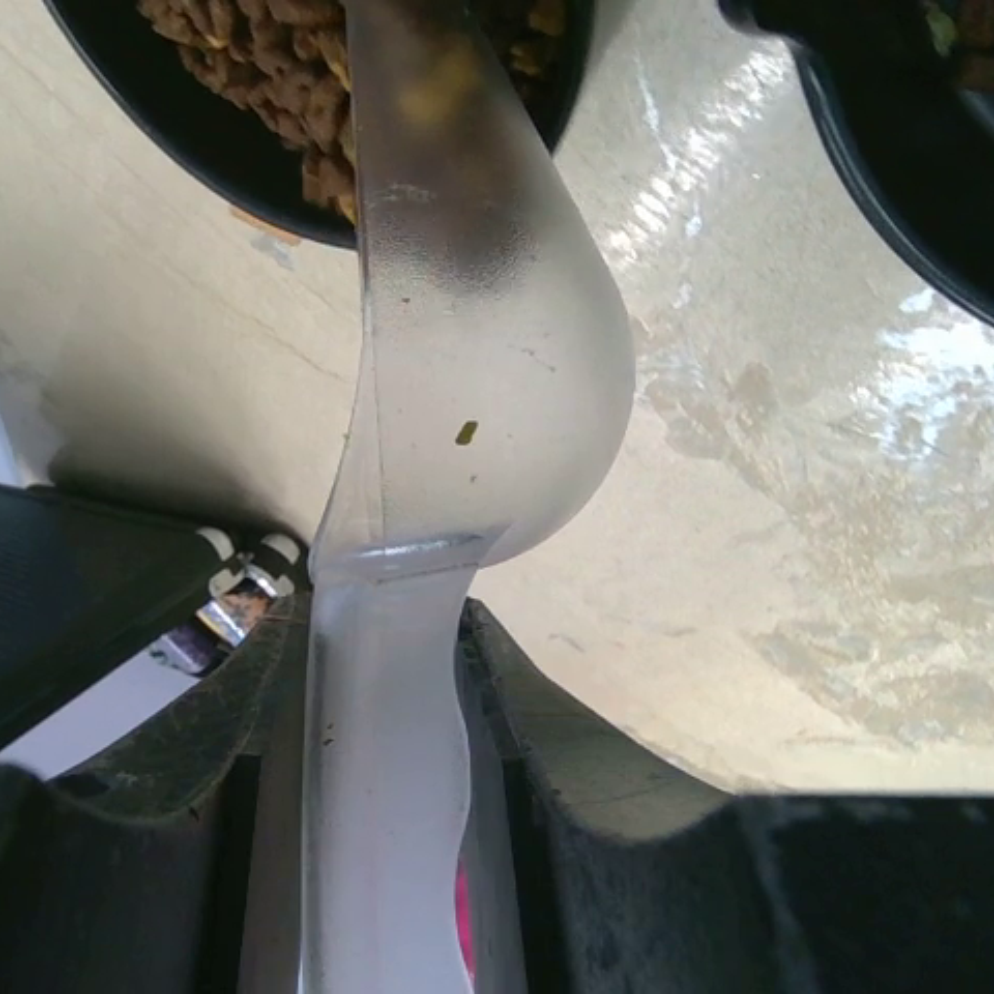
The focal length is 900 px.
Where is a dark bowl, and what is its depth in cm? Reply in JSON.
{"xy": [214, 139], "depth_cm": 20.7}
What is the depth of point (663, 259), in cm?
22.9
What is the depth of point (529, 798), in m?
0.07
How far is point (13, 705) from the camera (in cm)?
38.0
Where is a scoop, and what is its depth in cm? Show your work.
Location: (495, 363)
Opposite edges: (332, 493), (578, 509)
Apparent size = √((578 - 332)² + (509 - 493)²) = 247 px
Physical size ≈ 3.3 cm
Depth = focal length × physical size / apparent size = 900 × 3.3 / 247 = 12.0 cm
